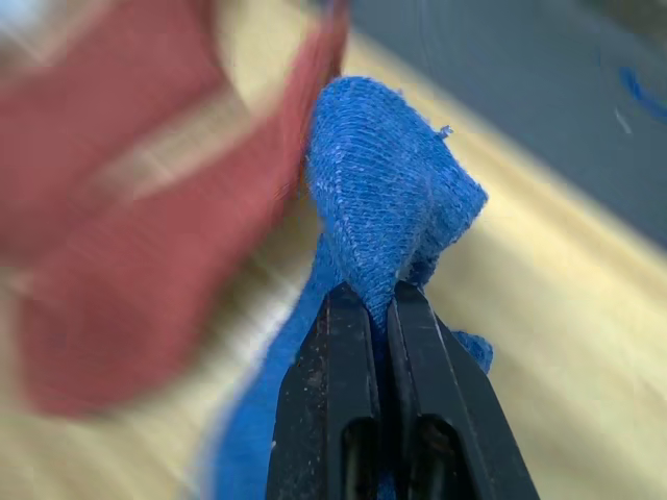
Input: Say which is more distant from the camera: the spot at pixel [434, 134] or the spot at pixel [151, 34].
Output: the spot at pixel [151, 34]
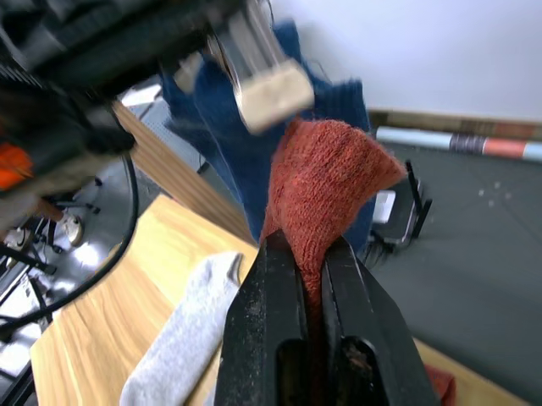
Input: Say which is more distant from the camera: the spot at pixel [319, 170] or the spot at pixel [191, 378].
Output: the spot at pixel [191, 378]
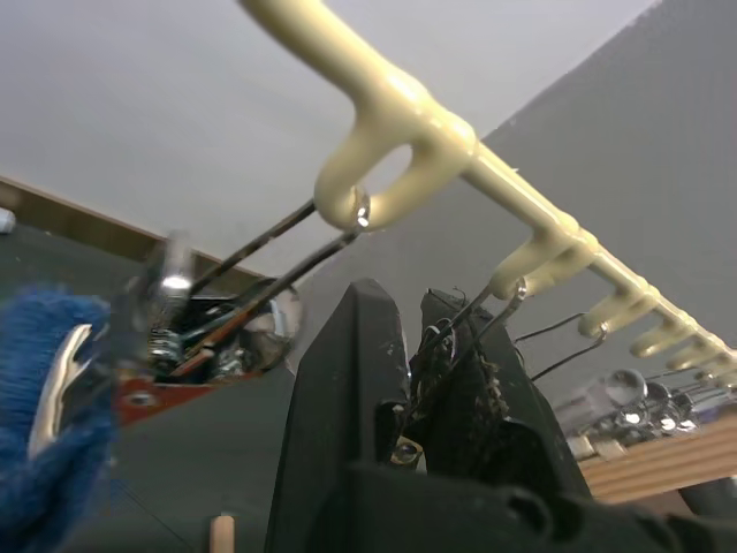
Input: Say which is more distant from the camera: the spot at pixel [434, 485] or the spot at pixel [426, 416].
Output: the spot at pixel [426, 416]
